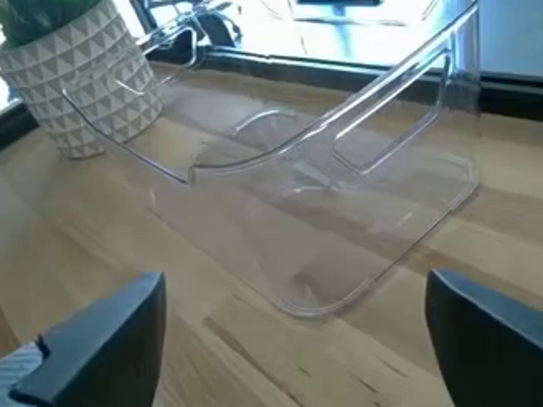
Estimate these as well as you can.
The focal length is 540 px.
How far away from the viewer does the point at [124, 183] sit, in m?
It's 0.474 meters away.

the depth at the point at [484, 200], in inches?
Estimated at 12.0 inches.

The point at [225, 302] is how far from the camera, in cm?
I'd say 31.0 centimeters.

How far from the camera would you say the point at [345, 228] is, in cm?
27.2 centimeters, roughly.

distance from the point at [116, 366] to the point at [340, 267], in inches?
It's about 9.1 inches.

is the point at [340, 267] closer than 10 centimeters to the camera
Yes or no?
no

